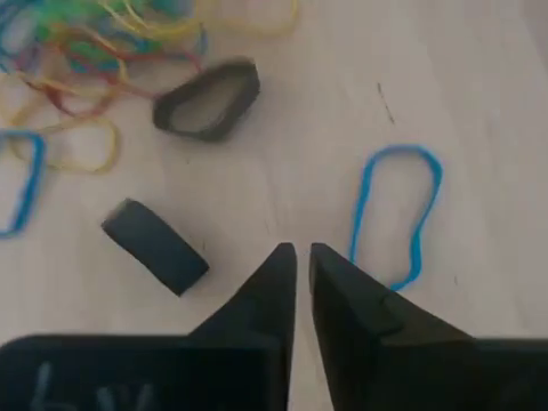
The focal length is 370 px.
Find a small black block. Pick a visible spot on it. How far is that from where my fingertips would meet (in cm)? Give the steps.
Where the fingertips would meet: pixel (297, 267), depth ≈ 10.9 cm
Small black block: pixel (137, 228), depth ≈ 16.9 cm
Ahead = object depth − fingertip depth = 16.9 − 10.9 = 6.0 cm
Right of the fingertips ≈ -6.7 cm
Down from the fingertips ≈ -0.7 cm
Straight-line distance = √(ahead² + right² + down²) = √(6.0² + (-6.7)² + (-0.7)²) = 9.0 cm
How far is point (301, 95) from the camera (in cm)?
18.5
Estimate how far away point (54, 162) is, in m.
0.20
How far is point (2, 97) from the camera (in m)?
0.20
